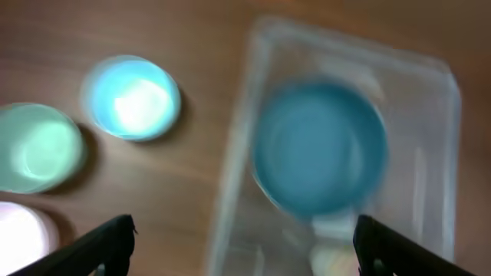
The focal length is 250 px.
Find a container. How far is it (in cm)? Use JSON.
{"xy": [430, 154], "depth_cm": 45.6}
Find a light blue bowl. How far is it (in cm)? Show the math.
Location: (131, 97)
Edge pixels: (87, 76), (176, 121)
Apparent span = sqrt((176 - 87)^2 + (121 - 76)^2) = 100 px
Physical span ≈ 16.1 cm
Depth = focal length * physical span / apparent span = 250 * 16.1 / 100 = 40.3 cm
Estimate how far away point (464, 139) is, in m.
0.472
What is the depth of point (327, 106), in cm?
40.6
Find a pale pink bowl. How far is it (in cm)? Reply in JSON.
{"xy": [19, 238], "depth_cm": 34.7}
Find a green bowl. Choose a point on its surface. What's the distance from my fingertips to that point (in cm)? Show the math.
Where the fingertips would meet: pixel (244, 226), depth ≈ 9.5 cm
Green bowl: pixel (34, 146), depth ≈ 37.2 cm
Ahead = object depth - fingertip depth = 37.2 - 9.5 = 27.7 cm
Right of the fingertips ≈ -31.9 cm
Down from the fingertips ≈ -2.1 cm
Straight-line distance = sqrt(ahead^2 + right^2 + down^2) = sqrt(27.7^2 + (-31.9)^2 + (-2.1)^2) = 42.3 cm
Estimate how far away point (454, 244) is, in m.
0.430
